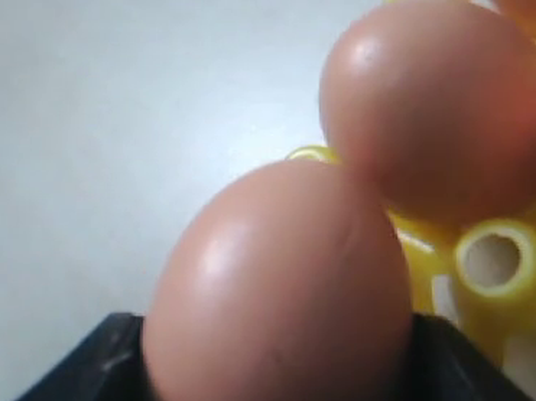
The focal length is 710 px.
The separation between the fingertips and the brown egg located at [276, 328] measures 1.1 inches.
